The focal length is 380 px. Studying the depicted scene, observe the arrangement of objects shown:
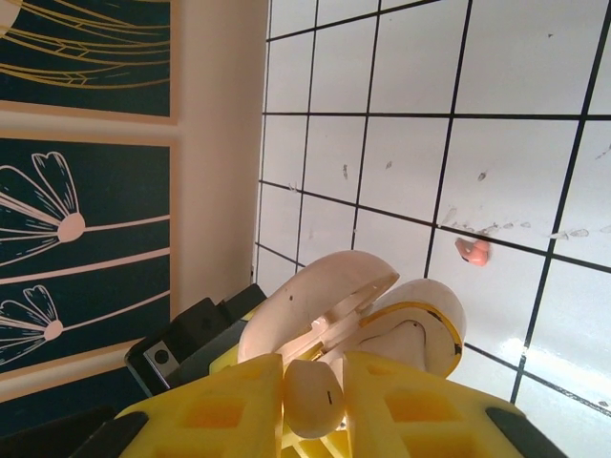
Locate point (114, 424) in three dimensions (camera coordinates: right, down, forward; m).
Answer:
(-0.031, 0.031, 0.061)

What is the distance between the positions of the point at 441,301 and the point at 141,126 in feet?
1.77

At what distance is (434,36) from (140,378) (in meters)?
0.35

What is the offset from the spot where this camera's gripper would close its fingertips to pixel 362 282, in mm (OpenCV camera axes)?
(12, -22, 0)

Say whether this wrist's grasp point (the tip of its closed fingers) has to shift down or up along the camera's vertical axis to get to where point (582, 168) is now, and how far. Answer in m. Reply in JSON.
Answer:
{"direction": "up", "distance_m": 0.080}

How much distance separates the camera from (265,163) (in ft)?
1.85

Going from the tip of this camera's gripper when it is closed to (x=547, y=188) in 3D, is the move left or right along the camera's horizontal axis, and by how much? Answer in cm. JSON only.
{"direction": "right", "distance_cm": 17.9}

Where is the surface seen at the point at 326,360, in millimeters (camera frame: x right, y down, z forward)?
(6, 35, 103)

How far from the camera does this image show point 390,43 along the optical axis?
0.37 meters

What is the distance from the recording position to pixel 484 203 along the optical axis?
1.042ft

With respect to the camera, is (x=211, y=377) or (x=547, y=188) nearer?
(x=211, y=377)

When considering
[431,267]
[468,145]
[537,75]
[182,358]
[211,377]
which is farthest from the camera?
[431,267]

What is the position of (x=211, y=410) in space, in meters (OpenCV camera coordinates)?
(-0.018, 0.034, 0.071)

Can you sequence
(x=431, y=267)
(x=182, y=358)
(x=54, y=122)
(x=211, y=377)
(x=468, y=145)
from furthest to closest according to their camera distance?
(x=54, y=122) → (x=431, y=267) → (x=468, y=145) → (x=182, y=358) → (x=211, y=377)

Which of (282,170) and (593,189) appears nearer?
(593,189)

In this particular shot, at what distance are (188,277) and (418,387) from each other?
1.988ft

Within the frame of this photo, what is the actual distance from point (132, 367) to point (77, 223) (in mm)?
432

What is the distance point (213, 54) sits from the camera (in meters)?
0.57

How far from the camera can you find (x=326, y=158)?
464 millimetres

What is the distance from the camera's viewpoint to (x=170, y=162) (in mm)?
570

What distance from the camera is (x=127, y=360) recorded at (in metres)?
0.16

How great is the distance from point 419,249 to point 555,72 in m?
0.18

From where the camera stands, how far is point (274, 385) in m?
0.07

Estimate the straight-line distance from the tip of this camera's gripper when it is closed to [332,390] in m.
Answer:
0.009

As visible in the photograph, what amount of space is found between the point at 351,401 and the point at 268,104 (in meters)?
0.52

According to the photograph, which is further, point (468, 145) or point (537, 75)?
point (468, 145)

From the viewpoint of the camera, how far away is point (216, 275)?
66.4 cm
